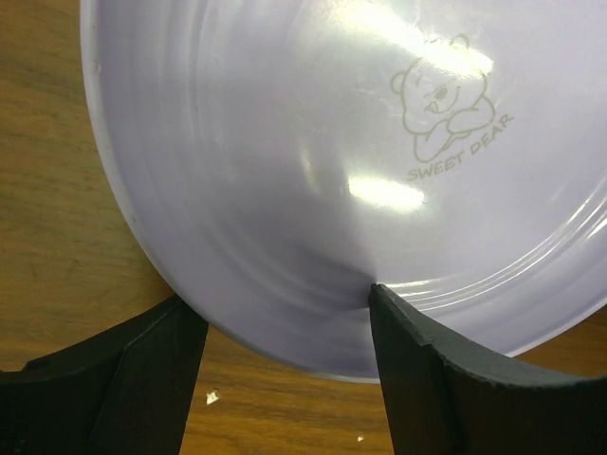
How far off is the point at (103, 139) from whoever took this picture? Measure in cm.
9.3 centimeters.
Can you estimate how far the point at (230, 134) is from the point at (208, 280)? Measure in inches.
1.8 inches.
